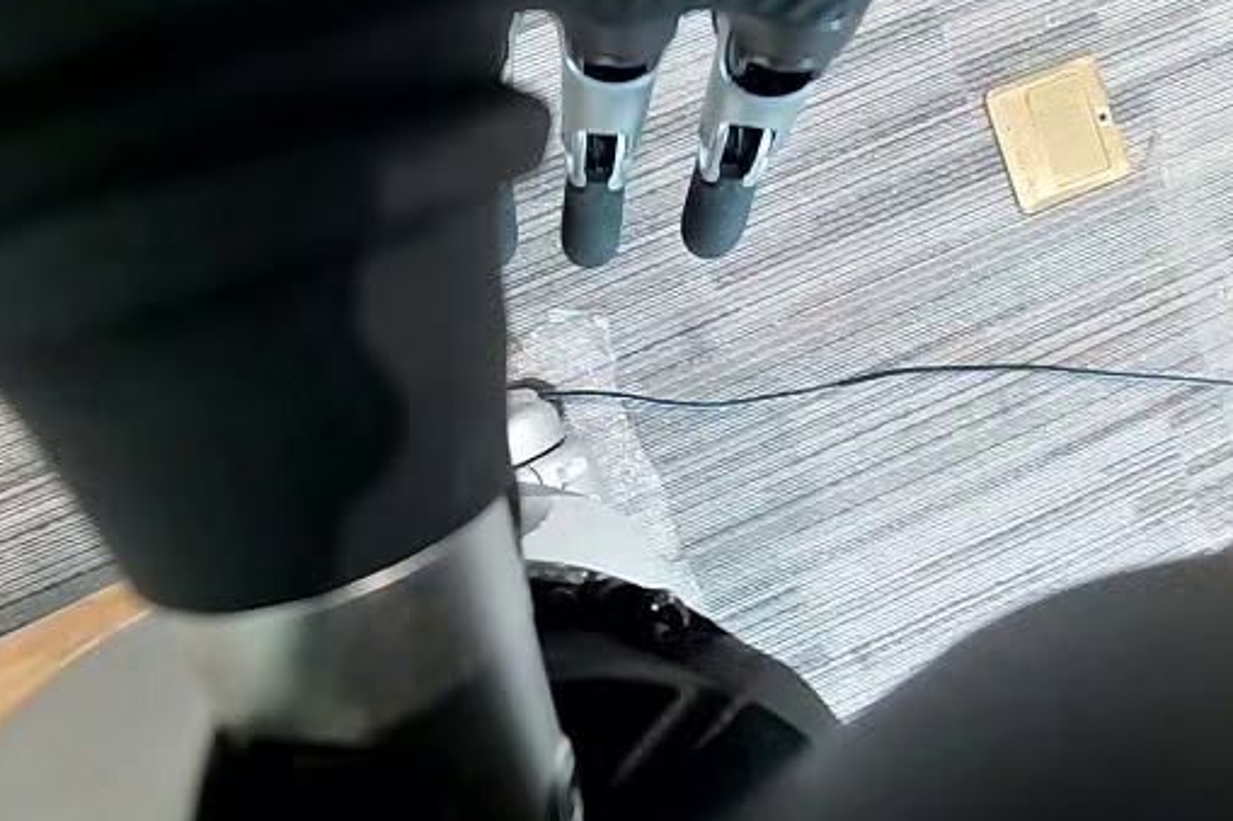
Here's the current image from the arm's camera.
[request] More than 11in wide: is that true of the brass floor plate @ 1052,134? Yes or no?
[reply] No.
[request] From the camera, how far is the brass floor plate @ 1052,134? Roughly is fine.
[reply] 68cm.
